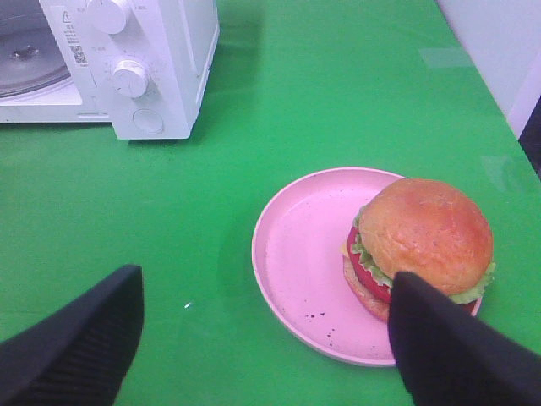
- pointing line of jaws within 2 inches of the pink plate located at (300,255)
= No.
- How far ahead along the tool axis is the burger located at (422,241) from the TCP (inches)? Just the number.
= 6.7
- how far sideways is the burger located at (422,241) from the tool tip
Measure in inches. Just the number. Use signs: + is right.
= 4.4
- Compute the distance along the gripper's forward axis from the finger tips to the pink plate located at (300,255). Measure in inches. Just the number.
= 10.3
